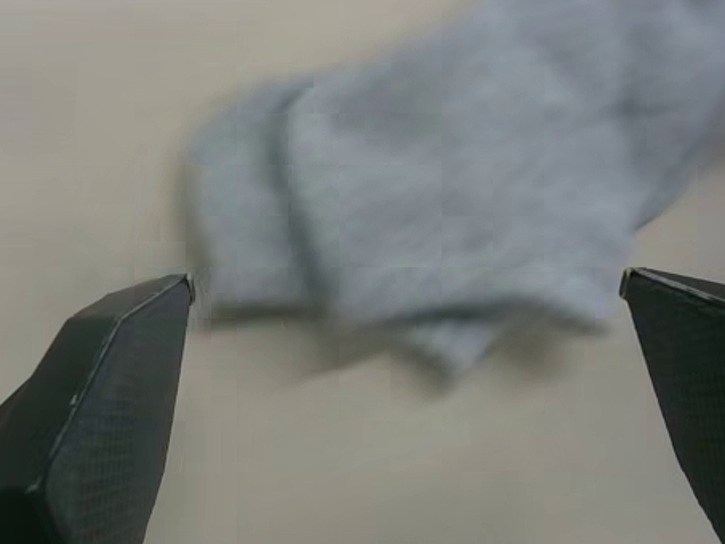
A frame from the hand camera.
Operator: Guess how far the spot at 344,343 is from the lens. No need to be exact.
Robot: Looks like 14 cm.
Operator: which is deeper the spot at 245,232 or the spot at 664,156
Robot: The spot at 664,156, by depth.
Operator: At what distance from the camera does the spot at 668,325 appear? No need to be exact.
Robot: It's roughly 9 cm from the lens.
